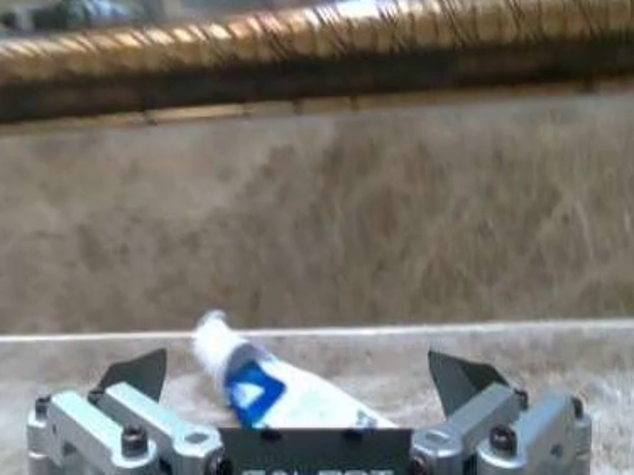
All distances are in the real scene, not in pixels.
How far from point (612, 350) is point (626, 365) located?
0.01 m

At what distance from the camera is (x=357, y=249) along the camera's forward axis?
40.1 cm

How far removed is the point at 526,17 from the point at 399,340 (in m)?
0.18

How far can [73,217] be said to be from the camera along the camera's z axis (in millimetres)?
399

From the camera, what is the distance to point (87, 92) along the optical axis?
1.215 feet

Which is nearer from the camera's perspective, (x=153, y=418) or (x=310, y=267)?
(x=153, y=418)

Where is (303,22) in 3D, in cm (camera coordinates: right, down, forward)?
(-1.0, -10.4, 35.0)

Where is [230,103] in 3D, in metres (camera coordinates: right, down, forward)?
(-0.061, -0.070, 0.378)

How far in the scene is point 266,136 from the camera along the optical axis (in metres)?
0.38

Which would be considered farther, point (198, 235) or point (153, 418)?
point (198, 235)

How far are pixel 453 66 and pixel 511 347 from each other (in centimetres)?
14.9

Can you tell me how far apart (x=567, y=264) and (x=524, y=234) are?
0.03m

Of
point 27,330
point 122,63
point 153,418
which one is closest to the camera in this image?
point 153,418

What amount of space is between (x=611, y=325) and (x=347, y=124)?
8.42 inches

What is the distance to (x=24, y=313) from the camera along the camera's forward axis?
1.376ft

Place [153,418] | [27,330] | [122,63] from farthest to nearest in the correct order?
[27,330]
[122,63]
[153,418]

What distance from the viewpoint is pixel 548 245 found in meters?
0.40

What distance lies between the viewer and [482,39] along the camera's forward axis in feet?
1.16

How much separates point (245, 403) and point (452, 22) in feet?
0.72

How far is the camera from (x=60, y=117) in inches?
15.02

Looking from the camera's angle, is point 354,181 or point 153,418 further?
point 354,181

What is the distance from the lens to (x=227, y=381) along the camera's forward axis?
1.131ft

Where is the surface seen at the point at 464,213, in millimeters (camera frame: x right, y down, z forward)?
(101, -13, 393)
